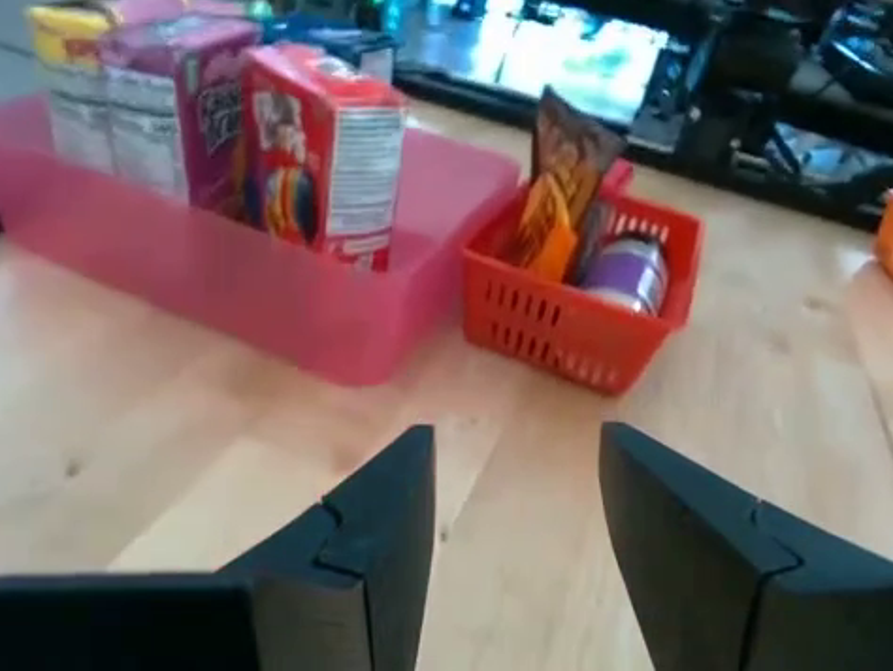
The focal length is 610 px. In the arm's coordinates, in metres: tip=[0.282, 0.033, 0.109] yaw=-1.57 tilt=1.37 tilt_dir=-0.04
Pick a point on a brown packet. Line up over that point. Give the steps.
Brown packet: at (562, 172)
Spot straight below the gripper: below the picture
Offset right in the picture ≈ 0.041 m
Offset up in the picture ≈ 0.198 m
Picture right, in the arm's axes = (cos(yaw), sin(yaw)) = (cos(-1.57), sin(-1.57)) = (0.001, -1.000)
Picture up, in the arm's axes = (-sin(yaw), cos(yaw)) = (1.000, 0.001)
Move = offset right · picture right + offset up · picture up = 0.041 · (0.001, -1.000) + 0.198 · (1.000, 0.001) = (0.198, -0.041) m
Goal = tip + move = (0.282, 0.033) + (0.198, -0.041) = (0.480, -0.008) m
Length of the move = √(0.198² + (-0.041)²) = 0.202 m
Lined up already (within 0.02 m)? 0.202 ≥ 0.02, so no
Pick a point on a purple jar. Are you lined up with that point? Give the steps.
Purple jar: at (622, 278)
Spot straight below the gripper: below the picture
Offset right in the picture ≈ 0.089 m
Offset up in the picture ≈ 0.206 m
Picture right, in the arm's axes = (cos(yaw), sin(yaw)) = (cos(-1.57), sin(-1.57)) = (0.001, -1.000)
Picture up, in the arm's axes = (-sin(yaw), cos(yaw)) = (1.000, 0.001)
Move = offset right · picture right + offset up · picture up = 0.089 · (0.001, -1.000) + 0.206 · (1.000, 0.001) = (0.206, -0.089) m
Goal = tip + move = (0.282, 0.033) + (0.206, -0.089) = (0.488, -0.056) m
Length of the move = √(0.206² + (-0.089)²) = 0.224 m
Lined up (within 0.02 m)? 0.224 ≥ 0.02, so no
